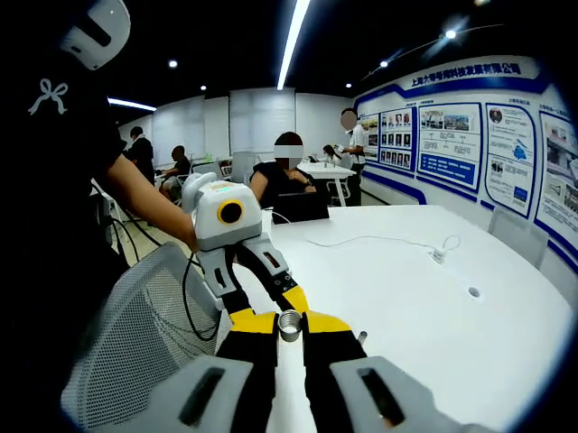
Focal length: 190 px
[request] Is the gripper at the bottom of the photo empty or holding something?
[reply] It is holding a small, round metallic object between its yellow tips.
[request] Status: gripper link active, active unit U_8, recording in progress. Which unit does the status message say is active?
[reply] The active unit is U_8.
[request] What depth would a depth sensor at the camera report for the spot at pixel [269, 246]? Measure in feet. Leave out the unit.
[reply] 0.7
[request] I'd like the distance from the camera to the spot at pixel [293, 106]. Measure in feet. Leave out the unit.
[reply] 13.4
[request] Find the real distance, not the image one, between the spot at pixel [279, 93] and the point located at [289, 325]. Measure in feet. Leave out the unit.
[reply] 16.5
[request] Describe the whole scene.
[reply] A gripper with yellow-tipped fingers holds a small, round metallic object over a white table, with a second white and black gripper device close by. Several people are sitting or standing further back in the room. Blue and white display panels cover the wall on the right.
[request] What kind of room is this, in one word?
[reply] Office
